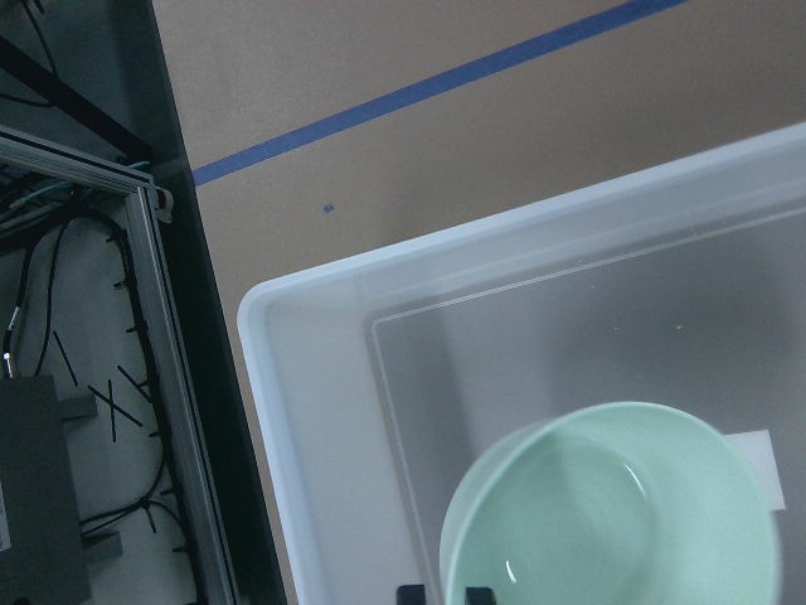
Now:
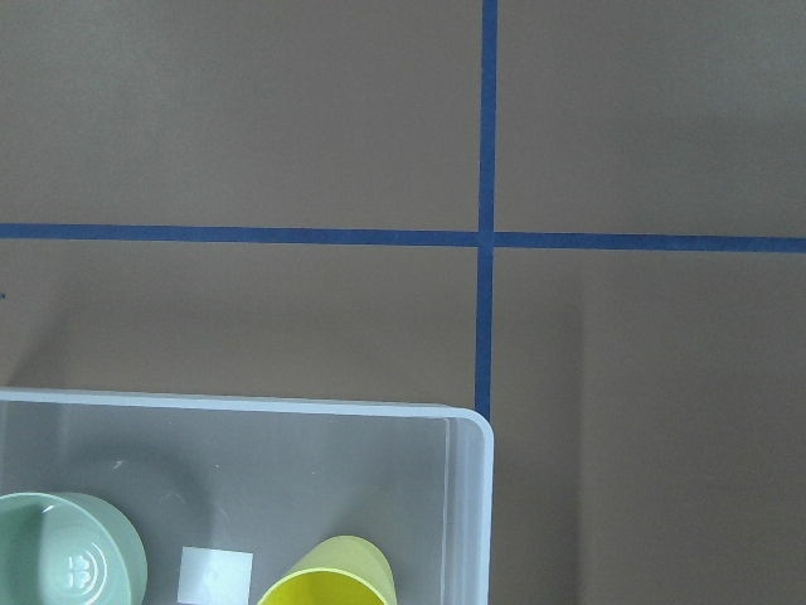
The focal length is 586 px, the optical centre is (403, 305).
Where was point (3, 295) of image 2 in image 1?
[330, 207]
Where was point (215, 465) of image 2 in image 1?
[674, 324]
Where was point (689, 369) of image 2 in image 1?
out of view
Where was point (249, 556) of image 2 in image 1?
[766, 433]
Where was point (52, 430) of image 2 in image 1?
[439, 344]
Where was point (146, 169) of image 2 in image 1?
out of view
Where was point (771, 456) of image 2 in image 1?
out of view
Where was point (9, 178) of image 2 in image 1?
[293, 74]
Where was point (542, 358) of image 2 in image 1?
out of view
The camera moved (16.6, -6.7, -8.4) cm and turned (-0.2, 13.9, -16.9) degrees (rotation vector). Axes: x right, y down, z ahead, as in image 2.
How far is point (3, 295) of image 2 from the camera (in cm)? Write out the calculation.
In image 1: (330, 207)
Lens distortion: small
Corrected for the turn = (330, 207) rotated by (0.2, -13.9, 16.9) degrees = (215, 160)
Parallax in x = 215 - 3 = 212 px
Pixels from centre = 215 - 403 = -188 px
Depth = (focal length * move right - pixels from centre * move ahead) / parallax = (586 * 16.6 - (-188) * (-8.4)) / 212 = (9727.6 - 1579.2) / 212 = 8148.4 / 212 = 38.4 cm
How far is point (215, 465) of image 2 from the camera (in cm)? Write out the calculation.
In image 1: (674, 324)
Lens distortion: small
Corrected for the turn = (674, 324) rotated by (0.2, -13.9, 16.9) degrees = (503, 373)
Parallax in x = 503 - 215 = 288 px
Pixels from centre = 503 - 403 = 100 px
Depth = (focal length * move right - pixels from centre * move ahead) / parallax = (586 * 16.6 - 100 * (-8.4)) / 288 = (9727.6 - (-840)) / 288 = 10567.6 / 288 = 36.7 cm
